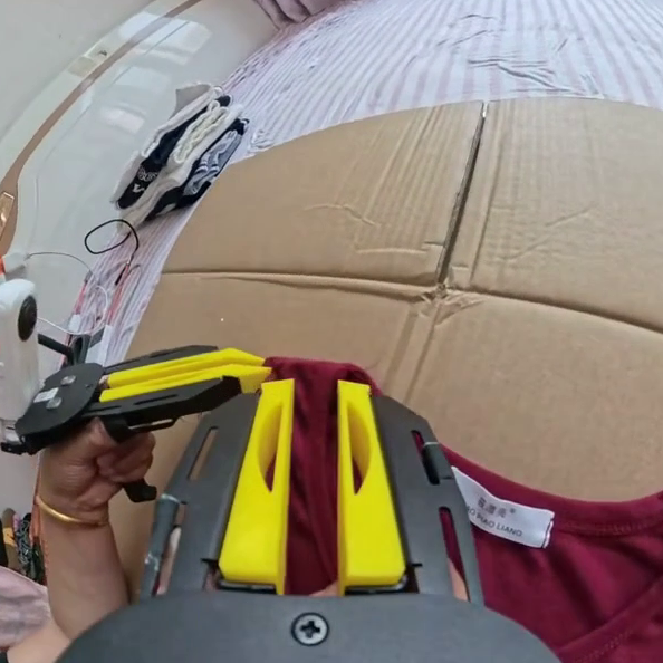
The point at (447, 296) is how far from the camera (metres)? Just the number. 0.310
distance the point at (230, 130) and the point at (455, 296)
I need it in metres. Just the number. 1.026
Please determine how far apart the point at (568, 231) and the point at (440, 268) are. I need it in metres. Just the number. 0.143
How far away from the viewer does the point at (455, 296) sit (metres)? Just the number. 0.305
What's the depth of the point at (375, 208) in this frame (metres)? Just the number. 0.422
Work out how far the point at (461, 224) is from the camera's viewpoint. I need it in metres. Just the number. 0.337
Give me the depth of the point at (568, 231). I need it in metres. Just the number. 0.265
